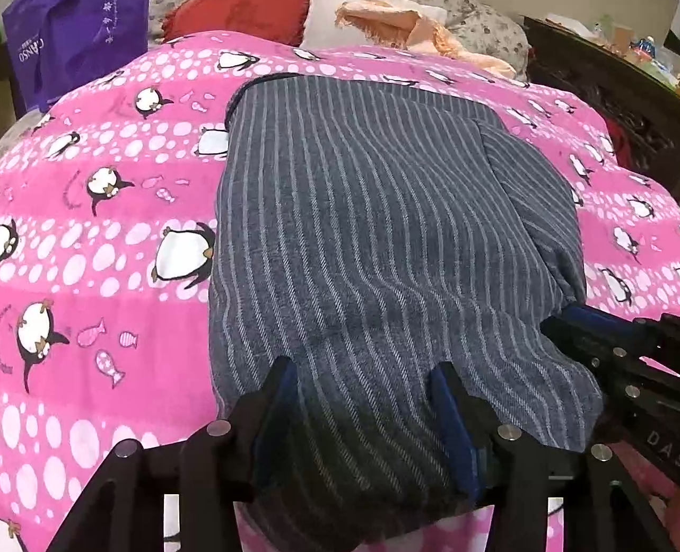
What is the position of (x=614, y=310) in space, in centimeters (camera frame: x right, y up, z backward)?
(25.0, -2.9, -22.1)

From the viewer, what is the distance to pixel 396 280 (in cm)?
13.0

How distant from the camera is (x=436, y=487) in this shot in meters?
0.084

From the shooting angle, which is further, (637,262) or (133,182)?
(637,262)

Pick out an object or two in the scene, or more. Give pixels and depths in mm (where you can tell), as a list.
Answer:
- striped grey garment (369, 221): 140 mm
- pink penguin blanket (77, 264)

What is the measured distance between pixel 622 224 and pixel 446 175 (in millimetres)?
361

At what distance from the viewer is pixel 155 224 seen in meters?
0.199

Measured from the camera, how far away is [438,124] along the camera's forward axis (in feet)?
0.687

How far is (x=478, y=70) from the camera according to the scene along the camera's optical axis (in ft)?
1.634

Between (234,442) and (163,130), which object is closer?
(234,442)

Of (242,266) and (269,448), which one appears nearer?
(269,448)

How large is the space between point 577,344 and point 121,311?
9.36 inches

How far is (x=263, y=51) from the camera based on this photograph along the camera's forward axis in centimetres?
34.1

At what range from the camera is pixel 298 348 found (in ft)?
0.370

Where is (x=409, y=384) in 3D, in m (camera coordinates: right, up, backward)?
(0.024, -0.037, -0.106)

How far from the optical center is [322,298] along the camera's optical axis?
0.120 metres

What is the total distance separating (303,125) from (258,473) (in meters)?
0.185

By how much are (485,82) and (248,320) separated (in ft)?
1.736
